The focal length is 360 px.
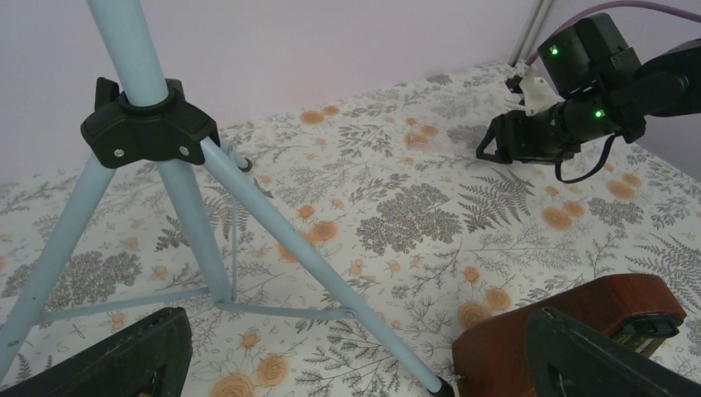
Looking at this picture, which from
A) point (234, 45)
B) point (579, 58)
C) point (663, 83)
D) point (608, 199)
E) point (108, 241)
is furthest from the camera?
point (608, 199)

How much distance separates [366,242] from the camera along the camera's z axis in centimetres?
44.8

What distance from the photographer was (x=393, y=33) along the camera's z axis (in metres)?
0.624

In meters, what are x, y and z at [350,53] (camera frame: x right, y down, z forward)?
(-0.002, -0.245, 0.607)

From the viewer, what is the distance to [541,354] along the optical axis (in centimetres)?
8.7

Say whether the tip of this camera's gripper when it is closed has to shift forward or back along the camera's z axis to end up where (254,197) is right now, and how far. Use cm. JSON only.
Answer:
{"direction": "forward", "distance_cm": 10.9}

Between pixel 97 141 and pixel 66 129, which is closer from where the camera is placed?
pixel 97 141

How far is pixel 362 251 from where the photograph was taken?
1.438 feet

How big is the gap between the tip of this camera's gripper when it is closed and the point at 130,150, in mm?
156

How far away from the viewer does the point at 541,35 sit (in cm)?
78.0

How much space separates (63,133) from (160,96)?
40.2 centimetres

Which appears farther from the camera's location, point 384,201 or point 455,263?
point 384,201

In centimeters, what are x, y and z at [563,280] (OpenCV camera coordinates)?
(25.8, 10.1, 43.3)

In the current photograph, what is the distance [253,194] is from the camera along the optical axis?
0.670ft

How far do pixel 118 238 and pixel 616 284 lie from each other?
48.0cm

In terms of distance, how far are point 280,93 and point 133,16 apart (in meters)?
0.451

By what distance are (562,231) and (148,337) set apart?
0.529 m

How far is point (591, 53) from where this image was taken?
1.213 ft

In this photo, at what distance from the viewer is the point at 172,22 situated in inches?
17.27

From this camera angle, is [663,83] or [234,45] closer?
[663,83]

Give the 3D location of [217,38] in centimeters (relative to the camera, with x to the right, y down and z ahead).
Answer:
(-18.1, -21.4, 47.9)

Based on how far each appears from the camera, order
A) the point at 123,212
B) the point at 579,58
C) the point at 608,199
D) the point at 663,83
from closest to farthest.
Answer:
the point at 663,83 → the point at 579,58 → the point at 123,212 → the point at 608,199

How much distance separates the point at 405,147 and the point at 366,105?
0.128 meters

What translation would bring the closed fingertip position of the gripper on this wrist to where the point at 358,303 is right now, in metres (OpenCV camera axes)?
(0.003, 0.041, 0.160)

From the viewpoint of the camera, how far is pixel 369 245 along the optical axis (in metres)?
0.446

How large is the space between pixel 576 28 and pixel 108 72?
54.5 cm

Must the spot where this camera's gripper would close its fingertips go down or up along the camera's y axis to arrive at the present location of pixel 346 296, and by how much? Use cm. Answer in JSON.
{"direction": "down", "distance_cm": 3.4}
